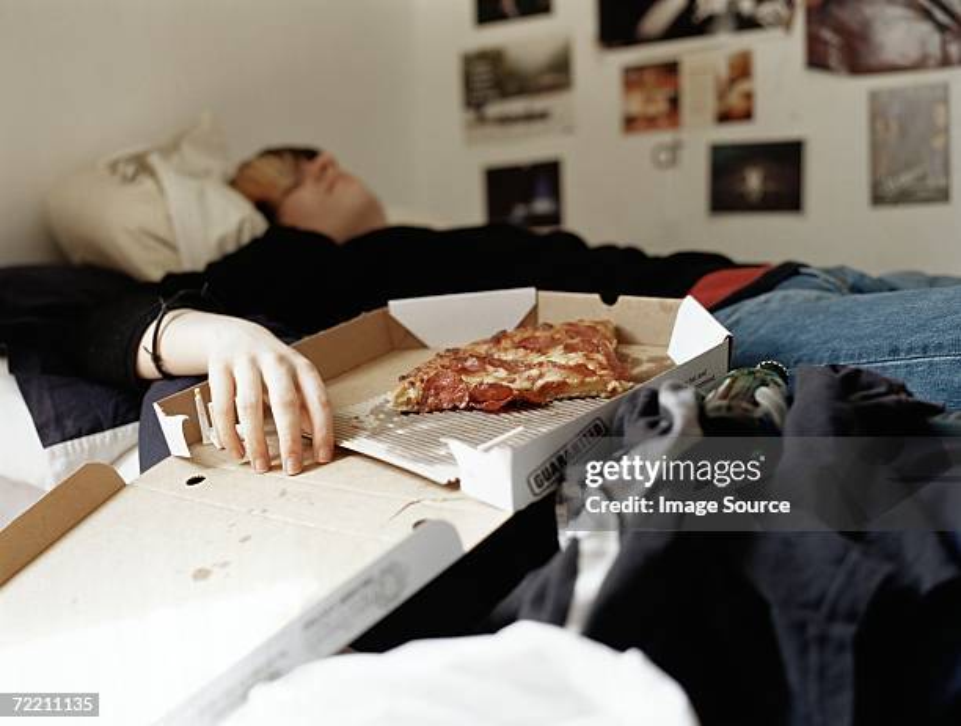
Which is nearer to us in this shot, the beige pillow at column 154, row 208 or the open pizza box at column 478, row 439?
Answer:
The open pizza box
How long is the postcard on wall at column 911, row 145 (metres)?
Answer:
0.18 m
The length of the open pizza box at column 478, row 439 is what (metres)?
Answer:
0.50 m
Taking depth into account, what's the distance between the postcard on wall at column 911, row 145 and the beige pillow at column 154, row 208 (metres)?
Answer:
1.14 m
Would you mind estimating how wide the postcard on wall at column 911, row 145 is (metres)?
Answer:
0.12 m
